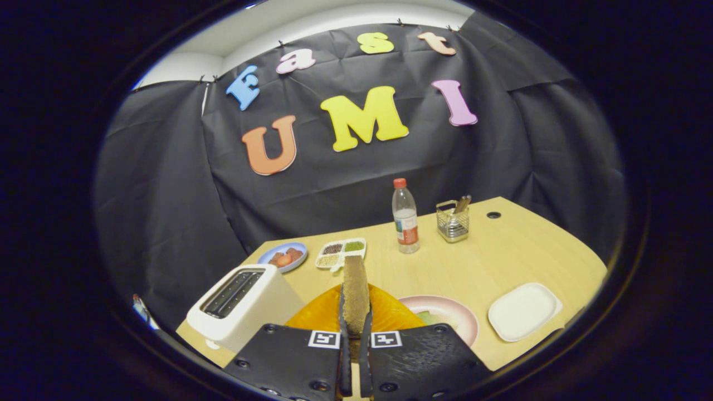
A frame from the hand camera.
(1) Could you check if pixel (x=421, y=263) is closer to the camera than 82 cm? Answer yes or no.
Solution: Yes.
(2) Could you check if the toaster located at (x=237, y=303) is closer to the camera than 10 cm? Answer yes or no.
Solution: No.
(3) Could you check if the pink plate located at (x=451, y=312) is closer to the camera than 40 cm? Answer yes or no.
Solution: Yes.
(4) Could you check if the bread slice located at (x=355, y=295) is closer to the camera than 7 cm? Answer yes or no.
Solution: No.
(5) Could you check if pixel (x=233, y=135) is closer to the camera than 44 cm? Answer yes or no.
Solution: No.
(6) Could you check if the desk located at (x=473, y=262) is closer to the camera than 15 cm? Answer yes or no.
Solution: No.
